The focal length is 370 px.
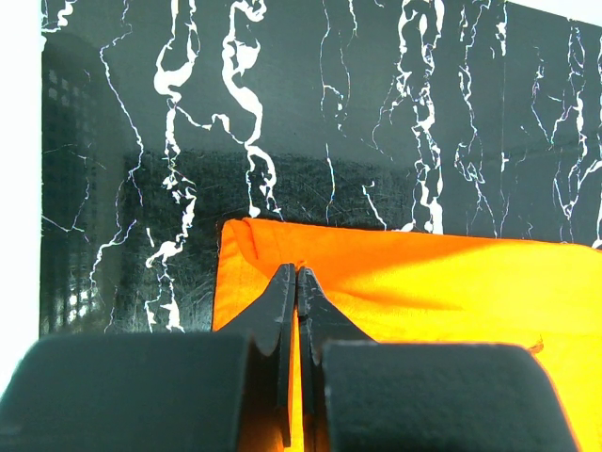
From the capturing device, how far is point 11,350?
0.628ft

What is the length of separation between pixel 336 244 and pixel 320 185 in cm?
4.1

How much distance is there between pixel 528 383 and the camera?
32mm

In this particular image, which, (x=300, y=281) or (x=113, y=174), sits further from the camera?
(x=113, y=174)

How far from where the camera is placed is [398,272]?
0.873 feet

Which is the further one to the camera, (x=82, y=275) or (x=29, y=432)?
(x=82, y=275)

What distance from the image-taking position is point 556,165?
32.4cm

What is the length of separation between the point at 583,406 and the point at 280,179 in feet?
1.166

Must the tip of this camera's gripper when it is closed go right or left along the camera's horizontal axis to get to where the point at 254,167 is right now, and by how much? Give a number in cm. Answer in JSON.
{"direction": "left", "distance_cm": 2.8}

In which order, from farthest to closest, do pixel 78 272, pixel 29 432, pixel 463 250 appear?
pixel 463 250 > pixel 78 272 > pixel 29 432

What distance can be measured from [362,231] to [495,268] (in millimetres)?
124

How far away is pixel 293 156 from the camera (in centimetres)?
24.1

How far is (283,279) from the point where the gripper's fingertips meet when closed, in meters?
0.024

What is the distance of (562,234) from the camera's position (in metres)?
0.330

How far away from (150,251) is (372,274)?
0.483 feet

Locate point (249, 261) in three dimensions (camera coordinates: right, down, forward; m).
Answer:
(-0.033, 0.020, 0.232)

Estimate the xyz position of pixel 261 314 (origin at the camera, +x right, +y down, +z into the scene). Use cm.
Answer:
(-1.1, 2.2, 9.3)

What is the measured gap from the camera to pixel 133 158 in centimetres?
20.9

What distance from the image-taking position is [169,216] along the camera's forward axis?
0.216m

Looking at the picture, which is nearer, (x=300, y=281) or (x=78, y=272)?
(x=300, y=281)

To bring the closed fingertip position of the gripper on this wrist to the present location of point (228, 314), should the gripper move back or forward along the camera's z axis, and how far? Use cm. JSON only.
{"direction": "forward", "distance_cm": 7.9}

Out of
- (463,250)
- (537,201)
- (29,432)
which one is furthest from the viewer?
(537,201)

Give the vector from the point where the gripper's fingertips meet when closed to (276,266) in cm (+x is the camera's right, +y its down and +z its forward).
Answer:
(-1.5, 0.5, 8.8)

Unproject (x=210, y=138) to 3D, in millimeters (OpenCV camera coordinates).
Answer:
(-56, -55, 223)

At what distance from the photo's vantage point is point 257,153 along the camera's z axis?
23.3 cm

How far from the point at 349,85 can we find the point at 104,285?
20.1 centimetres
